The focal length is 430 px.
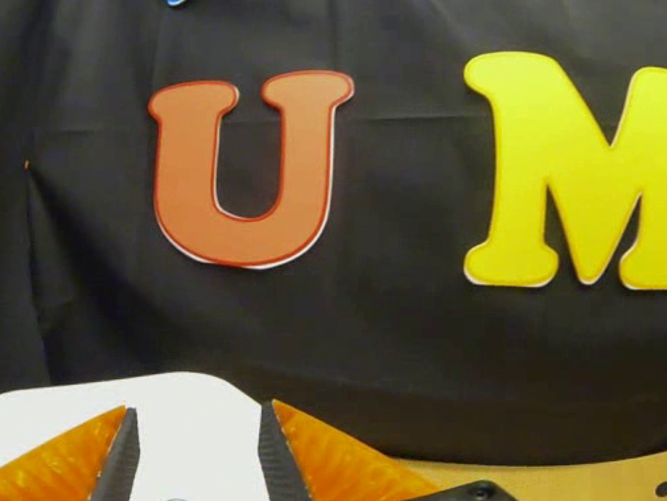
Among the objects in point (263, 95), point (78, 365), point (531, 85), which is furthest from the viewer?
point (78, 365)

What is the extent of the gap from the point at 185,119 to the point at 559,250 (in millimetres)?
543

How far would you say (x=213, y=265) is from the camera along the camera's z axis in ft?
1.916

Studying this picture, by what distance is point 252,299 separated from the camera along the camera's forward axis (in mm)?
575

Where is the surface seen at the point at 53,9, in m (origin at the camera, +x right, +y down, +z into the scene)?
(-0.523, -0.565, 0.580)

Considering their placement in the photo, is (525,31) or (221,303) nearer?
(525,31)

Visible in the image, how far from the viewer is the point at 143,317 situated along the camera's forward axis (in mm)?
632

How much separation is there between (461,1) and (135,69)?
526 mm

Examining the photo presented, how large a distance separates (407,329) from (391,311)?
1.33 inches

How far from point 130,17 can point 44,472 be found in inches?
30.72

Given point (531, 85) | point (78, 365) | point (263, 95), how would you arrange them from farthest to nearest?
point (78, 365) > point (263, 95) > point (531, 85)

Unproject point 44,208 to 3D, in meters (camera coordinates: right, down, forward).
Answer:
(-0.518, -0.086, 0.629)

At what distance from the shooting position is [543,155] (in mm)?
441

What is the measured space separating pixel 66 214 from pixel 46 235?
0.074 meters

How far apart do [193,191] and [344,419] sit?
435mm

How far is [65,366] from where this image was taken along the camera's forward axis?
68.5 cm

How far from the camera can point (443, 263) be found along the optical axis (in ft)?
1.627

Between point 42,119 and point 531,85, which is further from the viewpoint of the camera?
point 42,119

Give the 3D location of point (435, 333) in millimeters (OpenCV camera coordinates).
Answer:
(131, 115, 510)

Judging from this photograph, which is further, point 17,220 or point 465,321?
point 17,220

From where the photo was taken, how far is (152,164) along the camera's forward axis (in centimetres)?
59.7

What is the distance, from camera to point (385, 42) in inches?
19.14

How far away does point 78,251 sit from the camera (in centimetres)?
63.6
